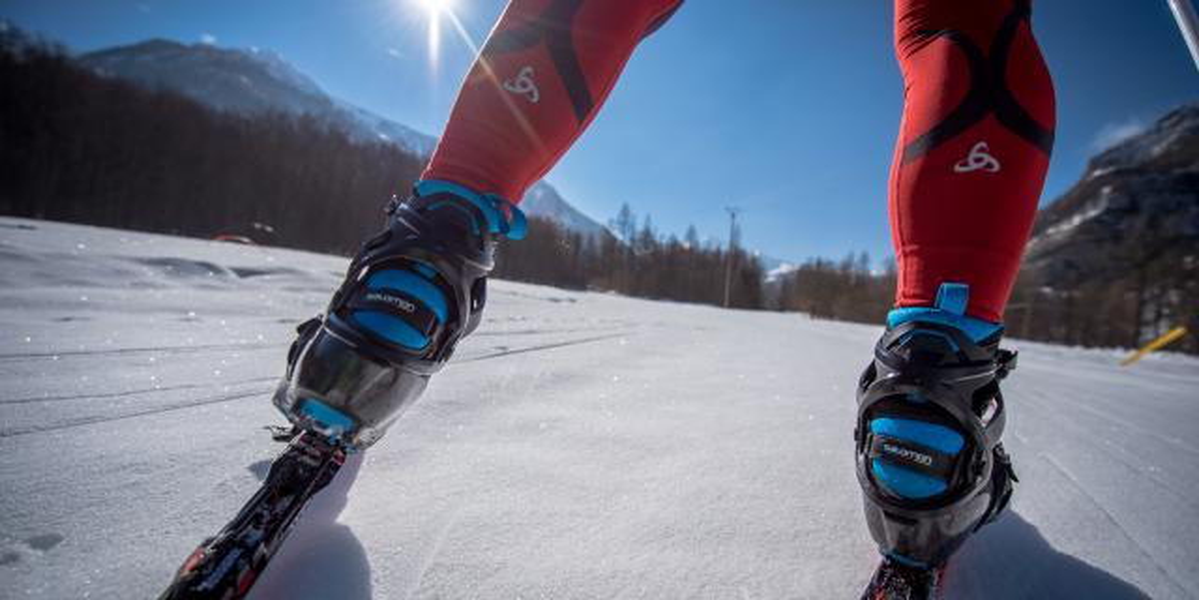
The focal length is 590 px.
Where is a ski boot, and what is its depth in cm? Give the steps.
Position in the image: (396, 314)
Edge pixels: (310, 430), (484, 195)
Span in the image = sqrt((484 - 310)^2 + (430 - 195)^2) = 292 px
True span: about 23.0 cm
Depth = focal length * true span / span in the image = 590 * 23.0 / 292 = 46.5 cm
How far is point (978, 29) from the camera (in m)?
0.520
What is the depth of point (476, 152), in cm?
51.2
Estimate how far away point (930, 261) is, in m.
0.483
